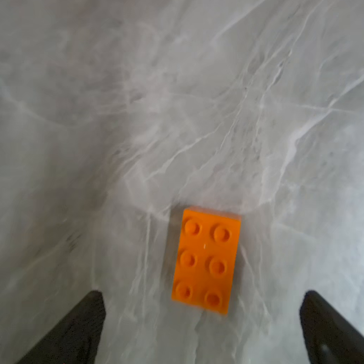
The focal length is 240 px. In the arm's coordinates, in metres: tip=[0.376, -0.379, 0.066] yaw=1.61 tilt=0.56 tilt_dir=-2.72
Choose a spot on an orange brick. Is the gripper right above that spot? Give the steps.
Orange brick: at (206, 259)
Where the gripper would land: (215, 276)
Gap right in the image ≈ -0.005 m
Gap up in the image ≈ 0.007 m
Image right, in the arm's axes = (cos(yaw), sin(yaw)) = (cos(1.61), sin(1.61)) = (-0.039, 0.999)
Image up, in the arm's axes = (-sin(yaw), cos(yaw)) = (-0.999, -0.039)
Move = gap right × image right + gap up × image up = -0.005 × (-0.039, 0.999) + 0.007 × (-0.999, -0.039) = (-0.007, -0.005) m
Target = tip + move = (0.376, -0.379) + (-0.007, -0.005) = (0.369, -0.384) m
Distance to move = √((-0.007)² + (-0.005)²) = 0.009 m
Lined up (within 0.02 m)? 0.009 < 0.02, so yes
